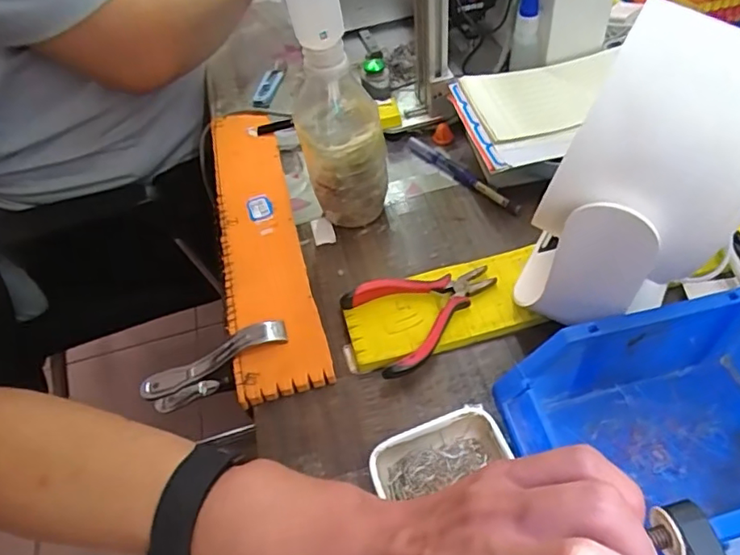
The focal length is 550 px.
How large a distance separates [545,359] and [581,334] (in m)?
0.026

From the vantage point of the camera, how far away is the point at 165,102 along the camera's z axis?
638 millimetres

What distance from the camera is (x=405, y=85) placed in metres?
0.602

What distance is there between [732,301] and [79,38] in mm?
568

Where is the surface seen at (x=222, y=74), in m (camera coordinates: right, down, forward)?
(-0.182, -0.252, 0.684)

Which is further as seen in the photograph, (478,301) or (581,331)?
(478,301)

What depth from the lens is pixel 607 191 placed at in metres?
0.284

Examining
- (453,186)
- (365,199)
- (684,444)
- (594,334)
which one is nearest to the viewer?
(594,334)

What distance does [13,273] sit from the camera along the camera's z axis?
681mm

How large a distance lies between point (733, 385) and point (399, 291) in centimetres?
23.9

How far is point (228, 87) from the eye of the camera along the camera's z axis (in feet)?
2.265

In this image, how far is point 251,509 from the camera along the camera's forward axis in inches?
9.65

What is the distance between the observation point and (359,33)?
2.249ft

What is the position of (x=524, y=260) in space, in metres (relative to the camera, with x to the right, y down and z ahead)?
(0.124, -0.013, 0.437)

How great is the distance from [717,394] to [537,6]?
1.224 feet

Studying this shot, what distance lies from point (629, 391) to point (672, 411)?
0.028 meters

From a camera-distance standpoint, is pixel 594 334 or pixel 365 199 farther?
pixel 365 199

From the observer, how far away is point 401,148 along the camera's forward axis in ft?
1.883

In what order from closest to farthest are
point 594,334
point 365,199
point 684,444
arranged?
point 594,334 < point 684,444 < point 365,199

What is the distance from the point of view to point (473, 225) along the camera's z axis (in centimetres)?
49.7

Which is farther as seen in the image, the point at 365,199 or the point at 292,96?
the point at 292,96

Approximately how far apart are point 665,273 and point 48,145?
2.062 ft

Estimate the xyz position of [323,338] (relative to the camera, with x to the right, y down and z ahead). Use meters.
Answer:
(-0.035, 0.046, 0.421)
